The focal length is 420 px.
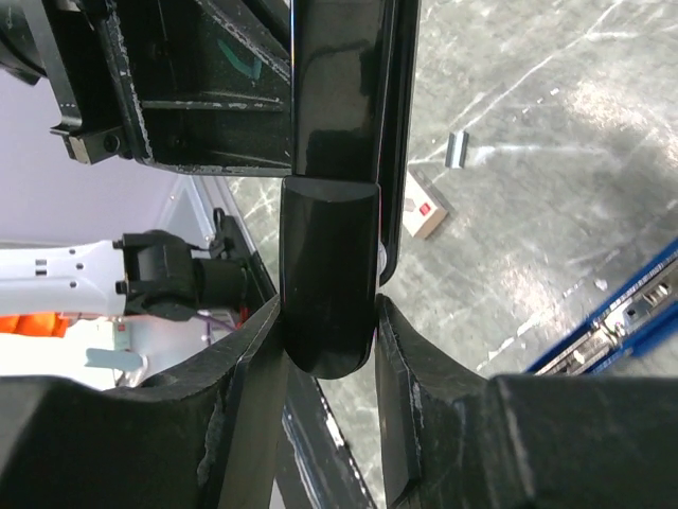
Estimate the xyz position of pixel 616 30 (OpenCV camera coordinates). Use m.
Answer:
(0.162, -0.133, 0.248)

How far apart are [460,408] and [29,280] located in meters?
0.438

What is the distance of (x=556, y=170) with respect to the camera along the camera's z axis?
0.874ft

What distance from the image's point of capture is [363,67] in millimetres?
99

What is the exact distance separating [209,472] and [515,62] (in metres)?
0.316

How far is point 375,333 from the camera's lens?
131 millimetres

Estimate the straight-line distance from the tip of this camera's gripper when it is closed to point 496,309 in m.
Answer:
0.178

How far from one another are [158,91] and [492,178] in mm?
231

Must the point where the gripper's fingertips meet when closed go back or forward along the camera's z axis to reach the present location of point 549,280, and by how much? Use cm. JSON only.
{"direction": "forward", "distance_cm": 11.5}

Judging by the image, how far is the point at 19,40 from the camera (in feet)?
0.481

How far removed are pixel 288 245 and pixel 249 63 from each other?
2.47 inches

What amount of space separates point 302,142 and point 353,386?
31.2 cm

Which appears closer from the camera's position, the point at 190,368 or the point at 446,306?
the point at 190,368

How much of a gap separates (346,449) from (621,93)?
0.346 metres

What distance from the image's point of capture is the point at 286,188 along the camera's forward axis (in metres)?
0.110

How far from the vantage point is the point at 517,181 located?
11.21 inches

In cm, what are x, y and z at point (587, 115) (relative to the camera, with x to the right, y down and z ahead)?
(14.9, -8.5, 25.6)

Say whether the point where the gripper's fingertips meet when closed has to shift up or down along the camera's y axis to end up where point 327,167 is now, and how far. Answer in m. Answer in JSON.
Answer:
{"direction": "up", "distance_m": 0.041}

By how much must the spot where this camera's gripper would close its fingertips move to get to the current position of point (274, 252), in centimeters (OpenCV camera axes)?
(-7.9, -1.8, 34.2)

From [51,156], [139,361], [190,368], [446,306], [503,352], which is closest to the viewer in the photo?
[190,368]

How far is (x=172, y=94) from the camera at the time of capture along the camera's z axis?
0.465ft

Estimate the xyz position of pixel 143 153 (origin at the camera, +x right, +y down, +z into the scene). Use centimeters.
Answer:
(-7.2, -3.5, 14.7)

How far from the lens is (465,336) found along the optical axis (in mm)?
304

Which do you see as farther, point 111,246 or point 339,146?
point 111,246

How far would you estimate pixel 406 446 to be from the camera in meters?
0.065

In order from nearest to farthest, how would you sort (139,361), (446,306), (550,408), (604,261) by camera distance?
(550,408) < (604,261) < (446,306) < (139,361)

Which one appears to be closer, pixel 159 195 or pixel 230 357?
pixel 230 357
